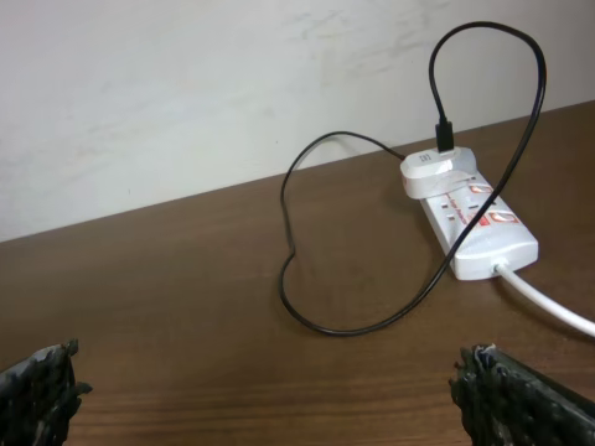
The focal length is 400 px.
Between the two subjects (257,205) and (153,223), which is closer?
(257,205)

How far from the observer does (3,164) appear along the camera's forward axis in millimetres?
632

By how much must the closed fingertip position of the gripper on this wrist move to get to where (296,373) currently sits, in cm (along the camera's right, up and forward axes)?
(0.6, -7.6, 20.2)

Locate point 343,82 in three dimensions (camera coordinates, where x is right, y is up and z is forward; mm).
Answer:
(62, 190, 549)

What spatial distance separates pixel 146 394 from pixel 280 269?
0.169 metres

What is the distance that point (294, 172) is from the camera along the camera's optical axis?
2.008 feet

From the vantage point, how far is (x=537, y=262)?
33.0 centimetres

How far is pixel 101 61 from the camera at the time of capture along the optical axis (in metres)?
0.546

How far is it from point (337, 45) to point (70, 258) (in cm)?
48.4

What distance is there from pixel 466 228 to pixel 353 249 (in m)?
0.111

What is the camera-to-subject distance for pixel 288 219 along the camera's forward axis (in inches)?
19.42

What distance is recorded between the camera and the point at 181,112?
577 mm

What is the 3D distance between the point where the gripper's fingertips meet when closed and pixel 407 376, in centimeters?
20.7

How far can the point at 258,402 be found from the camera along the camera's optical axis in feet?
0.932

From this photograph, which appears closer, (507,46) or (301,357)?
(301,357)

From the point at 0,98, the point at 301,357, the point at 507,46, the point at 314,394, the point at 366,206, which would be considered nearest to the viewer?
the point at 314,394

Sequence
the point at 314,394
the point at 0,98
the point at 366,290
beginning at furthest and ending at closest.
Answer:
the point at 0,98 > the point at 366,290 > the point at 314,394

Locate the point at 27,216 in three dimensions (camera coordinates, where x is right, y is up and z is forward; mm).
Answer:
(-481, 12, 682)

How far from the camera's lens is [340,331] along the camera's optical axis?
0.319m

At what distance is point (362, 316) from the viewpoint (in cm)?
32.9

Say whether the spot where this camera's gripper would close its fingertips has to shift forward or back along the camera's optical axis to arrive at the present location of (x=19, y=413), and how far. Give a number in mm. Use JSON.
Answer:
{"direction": "back", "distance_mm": 24}

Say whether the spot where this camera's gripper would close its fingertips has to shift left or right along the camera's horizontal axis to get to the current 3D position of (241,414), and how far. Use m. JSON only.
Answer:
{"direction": "left", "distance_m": 0.033}

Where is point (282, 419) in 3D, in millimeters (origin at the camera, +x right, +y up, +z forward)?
(-11, -131, 268)

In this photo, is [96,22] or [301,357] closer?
[301,357]

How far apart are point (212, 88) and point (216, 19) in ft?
0.292

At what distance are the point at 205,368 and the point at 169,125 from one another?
392 millimetres

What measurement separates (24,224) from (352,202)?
1.960 ft
